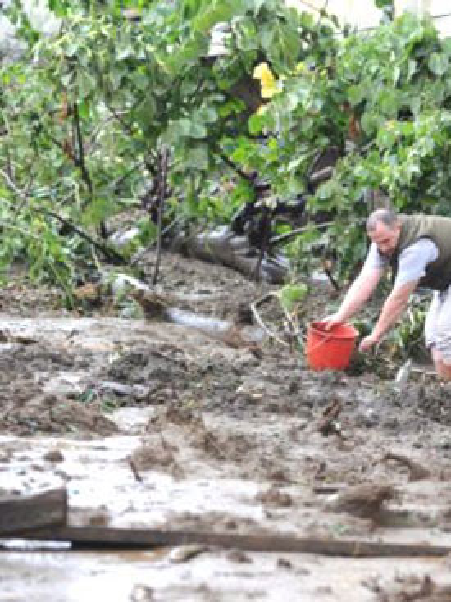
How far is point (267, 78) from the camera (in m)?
19.757
